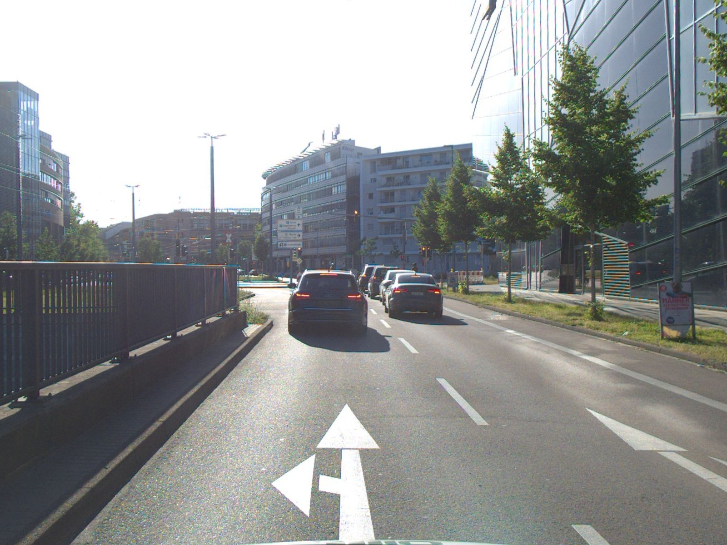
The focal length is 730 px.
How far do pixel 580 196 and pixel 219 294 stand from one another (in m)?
10.9

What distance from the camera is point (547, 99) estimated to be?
21.1 metres

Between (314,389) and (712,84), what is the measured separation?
7.50 meters

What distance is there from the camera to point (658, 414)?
27.0 feet

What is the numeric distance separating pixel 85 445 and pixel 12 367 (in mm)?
964

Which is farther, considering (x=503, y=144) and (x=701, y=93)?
(x=503, y=144)

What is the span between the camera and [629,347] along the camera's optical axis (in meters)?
15.3

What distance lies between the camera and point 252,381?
9.93 metres

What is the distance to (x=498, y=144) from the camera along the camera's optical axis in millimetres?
30777

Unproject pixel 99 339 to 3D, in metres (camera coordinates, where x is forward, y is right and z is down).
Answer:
(6.85, -2.48, 0.60)

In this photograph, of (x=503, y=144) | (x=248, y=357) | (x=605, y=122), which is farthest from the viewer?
(x=503, y=144)

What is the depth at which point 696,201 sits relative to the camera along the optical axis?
24.2 m

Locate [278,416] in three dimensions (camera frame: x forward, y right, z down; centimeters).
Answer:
(770, -90, 144)

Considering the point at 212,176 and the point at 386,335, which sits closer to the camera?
the point at 386,335

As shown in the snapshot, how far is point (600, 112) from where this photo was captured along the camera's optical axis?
67.2ft

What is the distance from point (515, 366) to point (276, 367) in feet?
12.6

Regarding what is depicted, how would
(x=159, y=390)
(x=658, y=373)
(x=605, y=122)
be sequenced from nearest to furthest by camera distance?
(x=159, y=390) → (x=658, y=373) → (x=605, y=122)

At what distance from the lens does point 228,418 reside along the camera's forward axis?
7.55 metres

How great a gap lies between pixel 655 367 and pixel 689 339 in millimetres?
4099

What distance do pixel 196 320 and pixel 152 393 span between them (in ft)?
12.7

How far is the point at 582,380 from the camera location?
415 inches

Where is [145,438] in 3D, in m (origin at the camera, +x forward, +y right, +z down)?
(5.94, -1.77, 1.29)

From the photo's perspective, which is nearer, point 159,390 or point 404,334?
point 159,390
